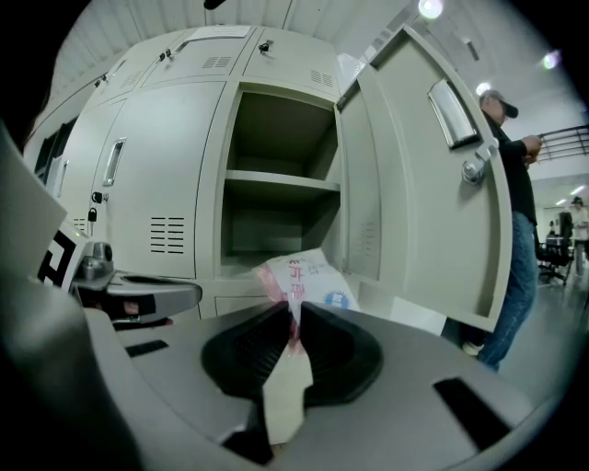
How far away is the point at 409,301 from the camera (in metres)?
0.129

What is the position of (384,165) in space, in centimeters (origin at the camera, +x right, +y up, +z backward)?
(13.2, 10.2, -17.2)

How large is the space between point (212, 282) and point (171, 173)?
0.201m

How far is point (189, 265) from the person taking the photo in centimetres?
19.3

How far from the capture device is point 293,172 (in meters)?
0.665

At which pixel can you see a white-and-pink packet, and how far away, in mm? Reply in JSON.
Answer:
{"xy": [308, 280], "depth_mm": 132}

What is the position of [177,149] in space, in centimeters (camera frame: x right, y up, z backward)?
(-21.0, 15.1, -18.1)

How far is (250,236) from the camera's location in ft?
2.027

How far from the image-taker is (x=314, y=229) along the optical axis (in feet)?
1.746

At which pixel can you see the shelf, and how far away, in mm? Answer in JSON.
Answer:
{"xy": [282, 182], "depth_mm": 293}

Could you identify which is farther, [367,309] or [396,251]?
[367,309]

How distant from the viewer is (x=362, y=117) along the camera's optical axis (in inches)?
8.44

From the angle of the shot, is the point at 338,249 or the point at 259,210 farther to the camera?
the point at 259,210

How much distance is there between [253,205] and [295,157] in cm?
30.2

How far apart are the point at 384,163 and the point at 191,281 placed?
35.4 centimetres

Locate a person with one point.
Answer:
(512, 184)

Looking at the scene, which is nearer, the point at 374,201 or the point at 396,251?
the point at 396,251

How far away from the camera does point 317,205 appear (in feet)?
1.678

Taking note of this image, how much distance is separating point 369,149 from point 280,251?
530 millimetres

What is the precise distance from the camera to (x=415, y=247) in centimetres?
13.8
